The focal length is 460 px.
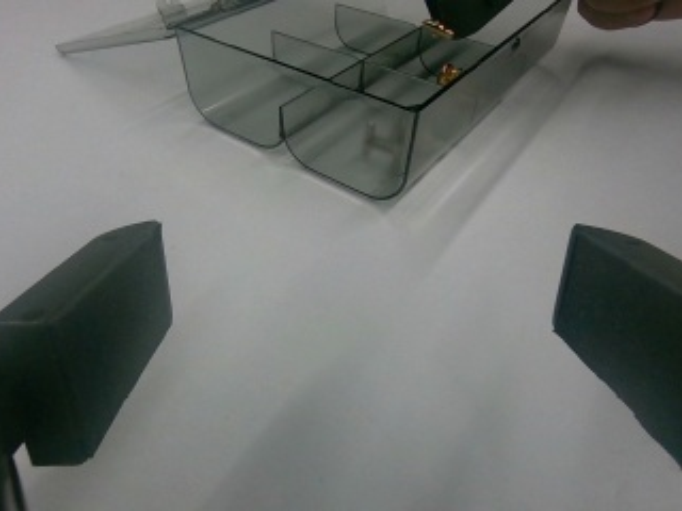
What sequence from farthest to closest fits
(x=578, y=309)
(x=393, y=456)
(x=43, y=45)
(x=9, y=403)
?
(x=43, y=45), (x=393, y=456), (x=578, y=309), (x=9, y=403)

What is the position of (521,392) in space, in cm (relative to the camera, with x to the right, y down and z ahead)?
(5.1, 3.9, 13.3)

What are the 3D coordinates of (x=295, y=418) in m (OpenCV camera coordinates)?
(-0.012, 0.044, 0.124)

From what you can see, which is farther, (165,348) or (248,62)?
(248,62)

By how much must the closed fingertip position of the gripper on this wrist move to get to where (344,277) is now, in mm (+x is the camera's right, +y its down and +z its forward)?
(-6, 6, 50)

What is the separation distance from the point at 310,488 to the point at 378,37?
0.830 ft

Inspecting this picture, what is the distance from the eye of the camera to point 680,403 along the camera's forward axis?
0.232 ft

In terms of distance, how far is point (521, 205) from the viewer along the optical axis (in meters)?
0.194

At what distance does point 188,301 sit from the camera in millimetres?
151

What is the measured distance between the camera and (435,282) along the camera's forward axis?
0.161 metres

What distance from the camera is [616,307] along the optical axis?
83mm

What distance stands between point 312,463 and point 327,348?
35 millimetres

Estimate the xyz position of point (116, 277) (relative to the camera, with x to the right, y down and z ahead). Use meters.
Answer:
(-0.037, 0.004, 0.076)

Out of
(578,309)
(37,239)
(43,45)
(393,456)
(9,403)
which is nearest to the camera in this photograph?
(9,403)

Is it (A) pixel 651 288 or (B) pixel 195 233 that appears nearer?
(A) pixel 651 288

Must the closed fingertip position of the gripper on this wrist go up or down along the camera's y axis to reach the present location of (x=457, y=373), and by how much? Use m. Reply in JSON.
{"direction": "down", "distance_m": 0.033}

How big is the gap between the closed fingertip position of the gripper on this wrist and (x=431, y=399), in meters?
0.046

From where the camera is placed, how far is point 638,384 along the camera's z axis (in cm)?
7.9

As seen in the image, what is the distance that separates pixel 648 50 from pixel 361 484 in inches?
14.04

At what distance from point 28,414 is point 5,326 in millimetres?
13

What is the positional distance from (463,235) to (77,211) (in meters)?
0.151

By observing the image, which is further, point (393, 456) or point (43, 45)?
point (43, 45)

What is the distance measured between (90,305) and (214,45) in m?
0.156

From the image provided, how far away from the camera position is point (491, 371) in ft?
0.451

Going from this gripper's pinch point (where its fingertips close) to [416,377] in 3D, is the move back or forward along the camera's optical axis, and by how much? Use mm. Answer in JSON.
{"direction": "forward", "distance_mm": 23}

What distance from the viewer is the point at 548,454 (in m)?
0.121

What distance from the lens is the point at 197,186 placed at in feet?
0.637
